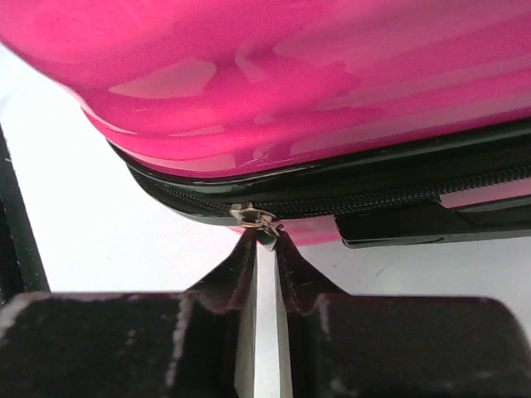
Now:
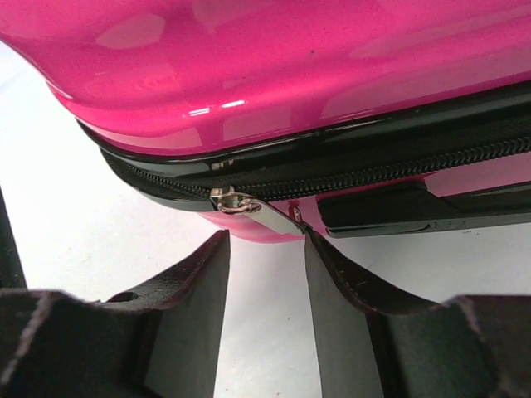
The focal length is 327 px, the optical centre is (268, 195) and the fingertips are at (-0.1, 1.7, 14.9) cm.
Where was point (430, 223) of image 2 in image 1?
[443, 236]
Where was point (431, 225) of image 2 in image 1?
[444, 237]
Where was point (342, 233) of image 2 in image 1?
[358, 245]
